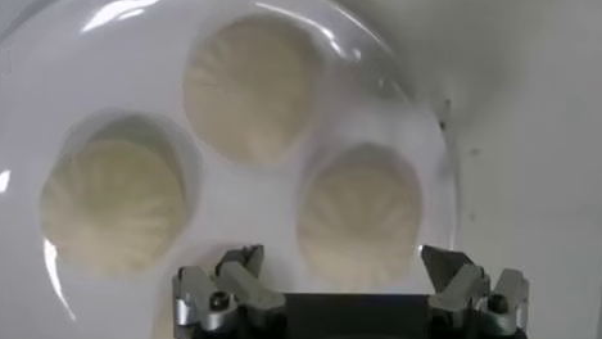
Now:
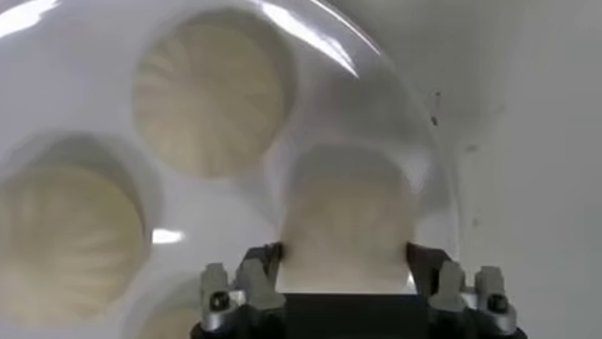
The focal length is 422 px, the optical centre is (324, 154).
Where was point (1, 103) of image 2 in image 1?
[75, 85]
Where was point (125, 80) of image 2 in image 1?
[177, 70]
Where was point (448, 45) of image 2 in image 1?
[461, 54]
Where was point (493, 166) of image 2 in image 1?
[495, 165]
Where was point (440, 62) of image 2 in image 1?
[453, 68]
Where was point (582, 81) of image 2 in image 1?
[583, 93]
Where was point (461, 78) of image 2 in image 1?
[471, 84]
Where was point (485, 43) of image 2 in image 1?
[496, 53]
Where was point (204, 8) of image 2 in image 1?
[248, 13]
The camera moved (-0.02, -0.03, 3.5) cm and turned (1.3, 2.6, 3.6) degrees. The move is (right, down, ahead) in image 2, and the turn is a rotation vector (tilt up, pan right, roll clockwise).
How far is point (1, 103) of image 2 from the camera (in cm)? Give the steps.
Match in image 1: (75, 85)
Lens distortion: small
With the camera's turn undone = (75, 85) rotated by (-1.3, -2.6, -3.6) degrees = (46, 110)
Disparity in x = 46 - 1 = 45 px
Pixels from centre = 46 - 324 = -278 px
Depth = (focal length × move right - pixels from centre × move ahead) / disparity = (422 × (-0.02) - (-278) × 3.5) / 45 = (-8.44 - (-973)) / 45 = 964.56 / 45 = 21.4 cm
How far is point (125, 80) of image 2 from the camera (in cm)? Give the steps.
Match in image 1: (177, 70)
Lens distortion: small
With the camera's turn undone = (177, 70) rotated by (-1.3, -2.6, -3.6) degrees = (151, 89)
Disparity in x = 151 - 125 = 26 px
Pixels from centre = 151 - 324 = -173 px
Depth = (focal length × move right - pixels from centre × move ahead) / disparity = (422 × (-0.02) - (-173) × 3.5) / 26 = (-8.44 - (-605.5)) / 26 = 597.06 / 26 = 23.0 cm
